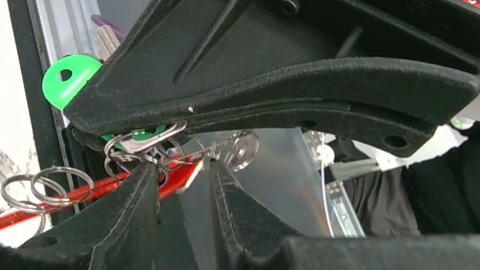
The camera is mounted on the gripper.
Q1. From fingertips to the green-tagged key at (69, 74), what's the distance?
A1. 5.3 centimeters in a straight line.

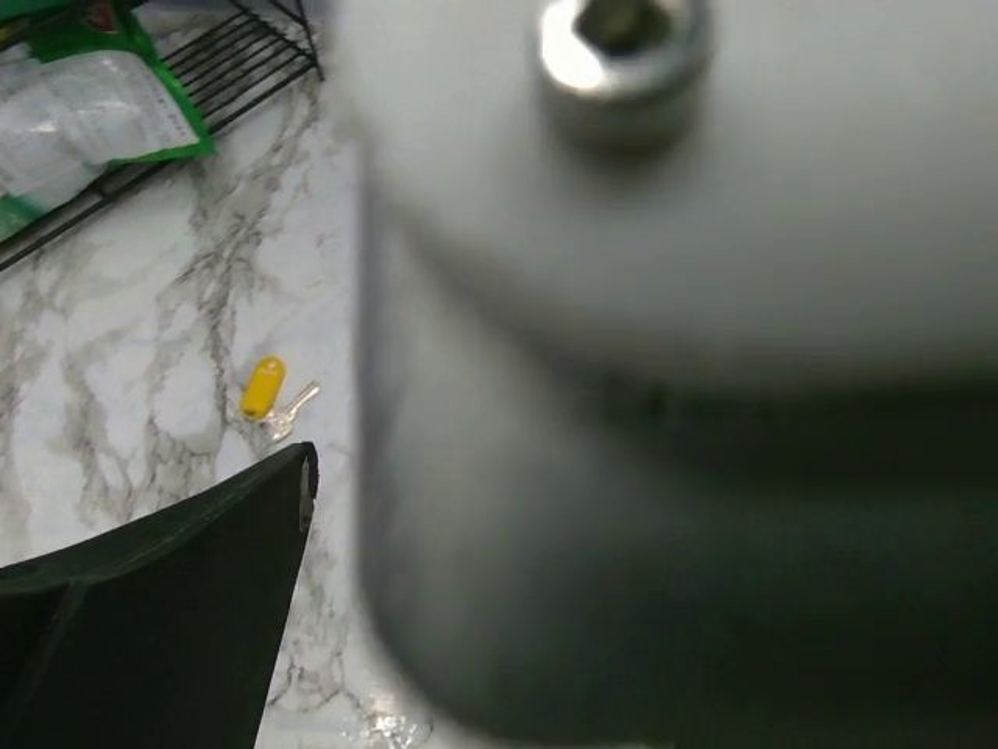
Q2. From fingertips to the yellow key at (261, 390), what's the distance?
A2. 32.7 centimeters in a straight line.

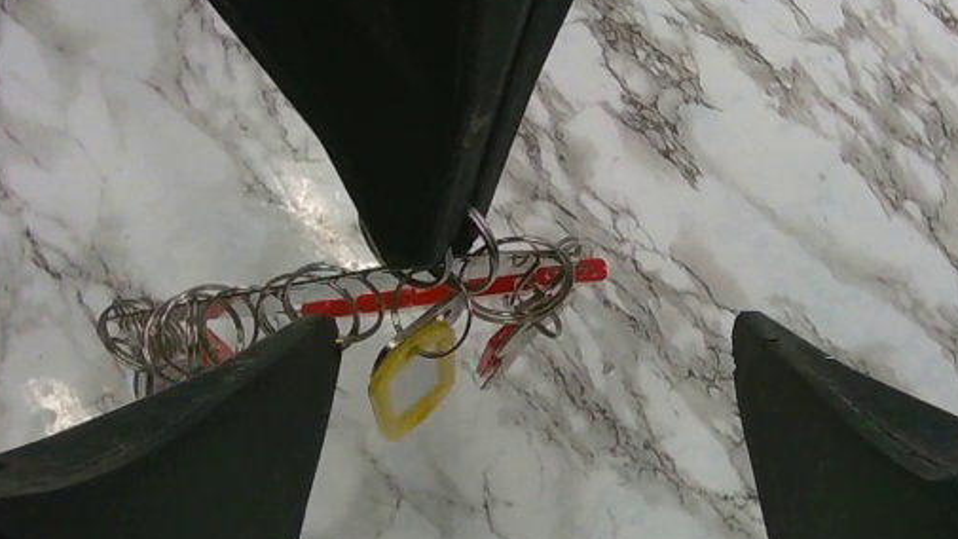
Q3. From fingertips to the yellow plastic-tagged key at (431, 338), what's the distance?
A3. 2.0 centimeters in a straight line.

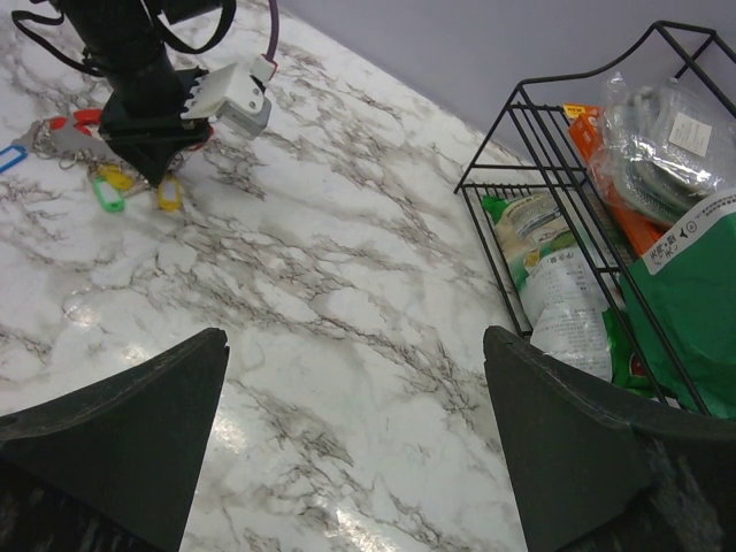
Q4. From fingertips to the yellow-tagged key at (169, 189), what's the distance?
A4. 44.0 centimeters in a straight line.

